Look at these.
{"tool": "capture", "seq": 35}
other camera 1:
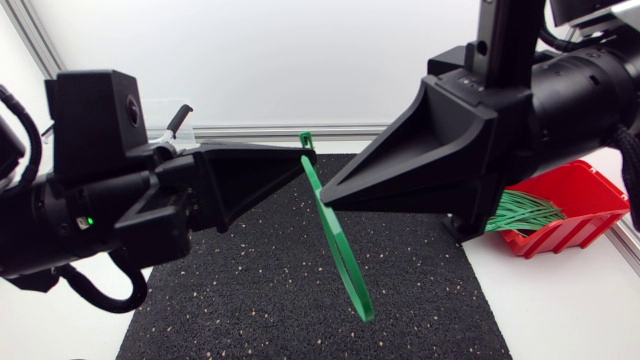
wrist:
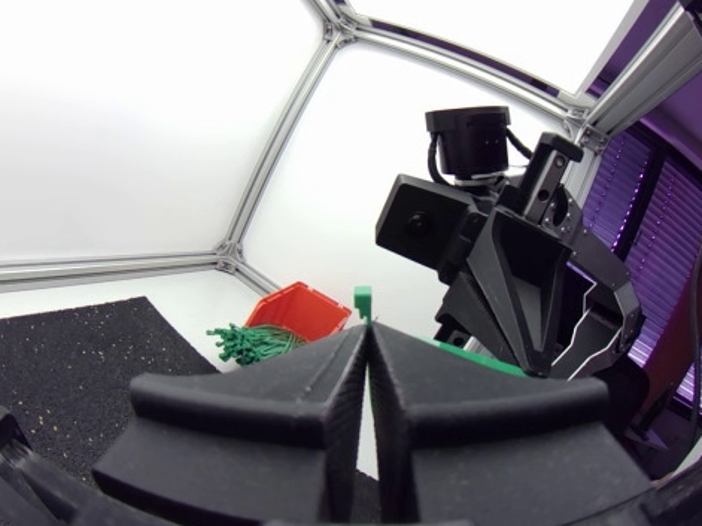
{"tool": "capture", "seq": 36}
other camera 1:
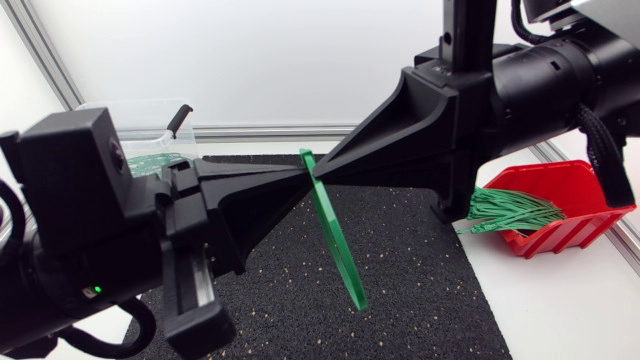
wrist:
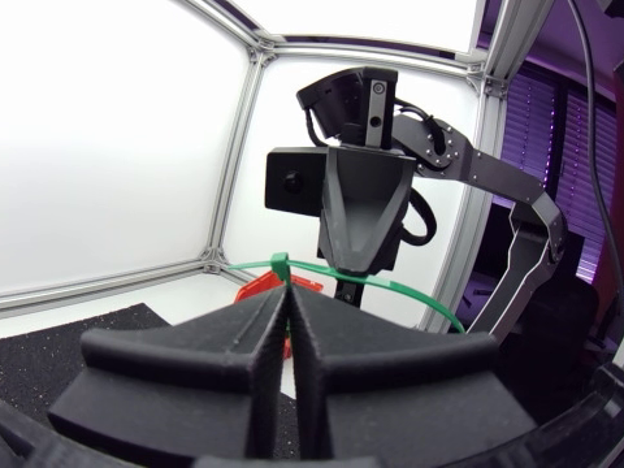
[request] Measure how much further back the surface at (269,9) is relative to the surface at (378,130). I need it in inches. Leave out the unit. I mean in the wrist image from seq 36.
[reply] 17.6
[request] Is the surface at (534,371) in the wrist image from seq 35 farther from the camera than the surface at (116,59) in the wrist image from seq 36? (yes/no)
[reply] No.
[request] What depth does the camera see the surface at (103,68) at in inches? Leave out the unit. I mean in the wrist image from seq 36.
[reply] 17.0
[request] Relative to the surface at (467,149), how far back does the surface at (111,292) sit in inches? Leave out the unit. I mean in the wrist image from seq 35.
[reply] 12.5
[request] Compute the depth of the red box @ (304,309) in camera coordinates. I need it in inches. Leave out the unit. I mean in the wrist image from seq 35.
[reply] 29.7
